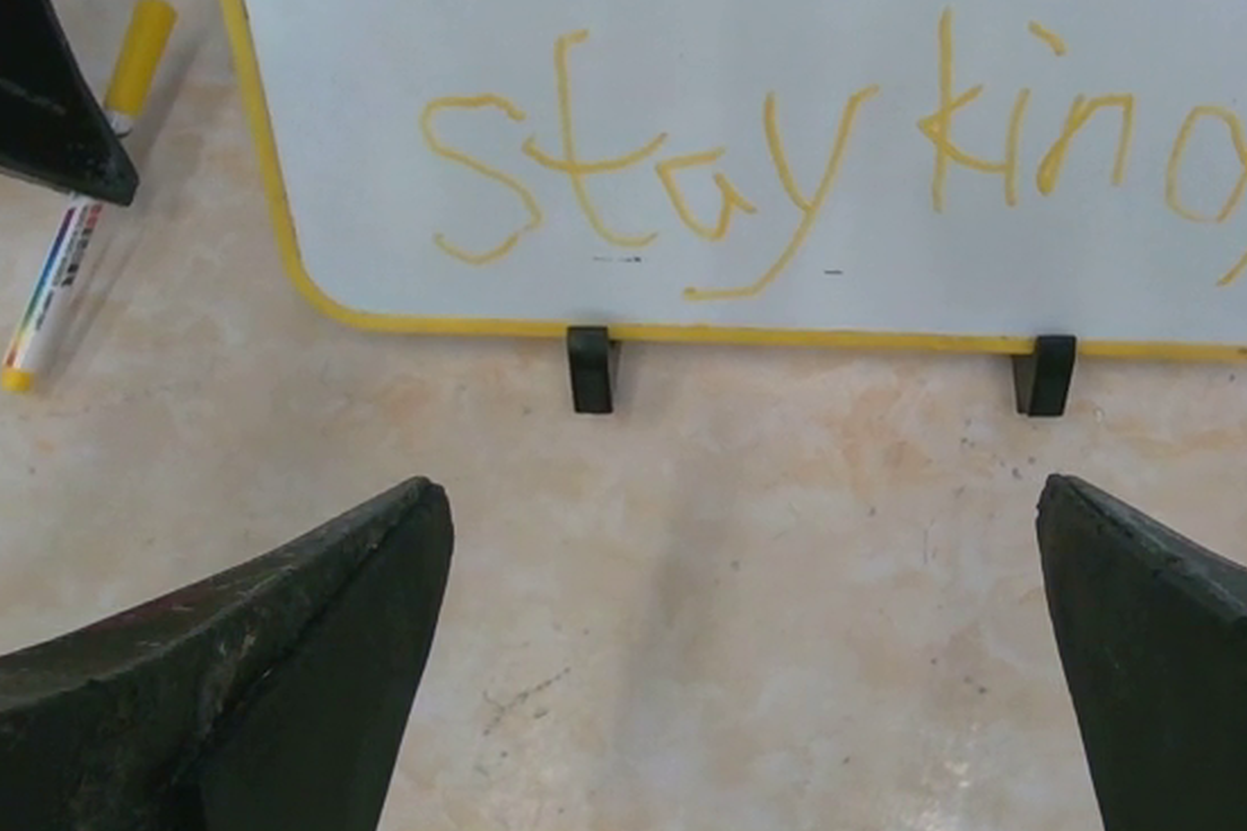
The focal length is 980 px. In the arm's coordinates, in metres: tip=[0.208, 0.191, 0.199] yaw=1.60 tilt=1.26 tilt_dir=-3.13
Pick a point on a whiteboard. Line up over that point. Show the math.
Whiteboard: pixel (807, 77)
Spot straight below the gripper: (720, 642)
Error right in the image ≈ 0.020 m
Error up in the image ≈ 0.143 m
Image right, in the arm's axes = (cos(yaw), sin(yaw)) = (cos(1.60), sin(1.60)) = (-0.029, 1.000)
Image up, in the arm's axes = (-sin(yaw), cos(yaw)) = (-1.000, -0.029)
Move = error right * image right + error up * image up = 0.020 * (-0.029, 1.000) + 0.143 * (-1.000, -0.029) = (-0.144, 0.016) m
Target = tip + move = (0.208, 0.191) + (-0.144, 0.016) = (0.064, 0.207) m
Distance to move = sqrt((-0.144)^2 + 0.016^2) = 0.145 m
Already lined up (within 0.02 m)? 0.145 >= 0.02, so no
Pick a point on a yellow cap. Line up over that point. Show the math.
Yellow cap: pixel (147, 32)
Spot straight below the gripper: (720, 642)
Error right in the image ≈ -0.205 m
Error up in the image ≈ 0.198 m
Image right, in the arm's axes = (cos(yaw), sin(yaw)) = (cos(1.60), sin(1.60)) = (-0.029, 1.000)
Image up, in the arm's axes = (-sin(yaw), cos(yaw)) = (-1.000, -0.029)
Move = error right * image right + error up * image up = -0.205 * (-0.029, 1.000) + 0.198 * (-1.000, -0.029) = (-0.192, -0.211) m
Target = tip + move = (0.208, 0.191) + (-0.192, -0.211) = (0.016, -0.020) m
Distance to move = sqrt((-0.192)^2 + (-0.211)^2) = 0.285 m
Already lined up (within 0.02 m)? 0.285 >= 0.02, so no
